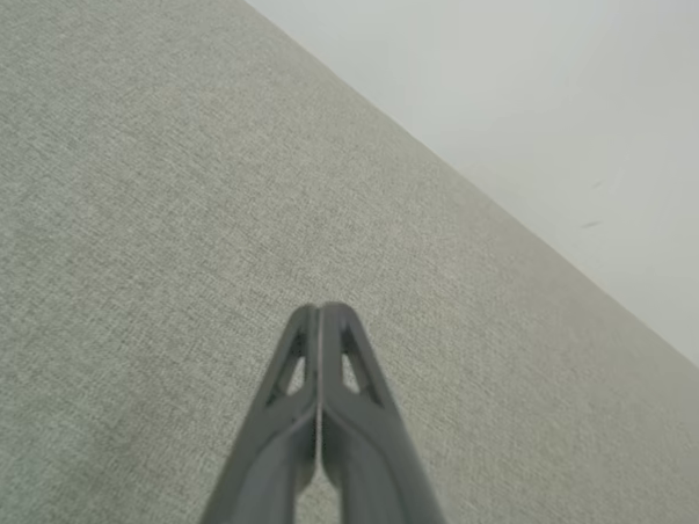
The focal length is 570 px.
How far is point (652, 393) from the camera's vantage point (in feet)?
1.238

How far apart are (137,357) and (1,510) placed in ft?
0.184

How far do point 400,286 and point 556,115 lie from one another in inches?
16.18

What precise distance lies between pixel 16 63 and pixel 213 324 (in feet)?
0.443

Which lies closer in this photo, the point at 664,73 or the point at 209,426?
the point at 209,426

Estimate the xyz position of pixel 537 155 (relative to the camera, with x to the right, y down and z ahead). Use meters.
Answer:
(0.200, -0.112, 0.623)

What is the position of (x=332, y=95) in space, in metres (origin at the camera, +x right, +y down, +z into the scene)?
(-0.012, -0.111, 0.389)

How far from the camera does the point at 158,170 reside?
22.3 cm

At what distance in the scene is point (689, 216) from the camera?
63.1 centimetres

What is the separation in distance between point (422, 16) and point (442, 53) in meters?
0.040

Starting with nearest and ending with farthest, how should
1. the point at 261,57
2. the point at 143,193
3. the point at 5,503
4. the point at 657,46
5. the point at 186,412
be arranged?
1. the point at 5,503
2. the point at 186,412
3. the point at 143,193
4. the point at 261,57
5. the point at 657,46

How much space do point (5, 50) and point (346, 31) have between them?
1.358 ft

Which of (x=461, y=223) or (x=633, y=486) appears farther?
(x=461, y=223)

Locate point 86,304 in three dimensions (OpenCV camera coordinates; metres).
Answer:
(-0.081, 0.013, 0.169)

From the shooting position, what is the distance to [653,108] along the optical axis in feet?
1.907

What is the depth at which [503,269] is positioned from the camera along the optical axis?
0.359m

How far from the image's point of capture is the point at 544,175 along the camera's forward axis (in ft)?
2.074

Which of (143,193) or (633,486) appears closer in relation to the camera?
(143,193)

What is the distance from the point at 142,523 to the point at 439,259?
0.693 ft

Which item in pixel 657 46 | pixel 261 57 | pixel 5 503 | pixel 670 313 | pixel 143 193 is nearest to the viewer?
pixel 5 503

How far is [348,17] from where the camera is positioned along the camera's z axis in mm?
578

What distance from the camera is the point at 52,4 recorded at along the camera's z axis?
261mm

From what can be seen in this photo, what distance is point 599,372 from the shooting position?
0.346m
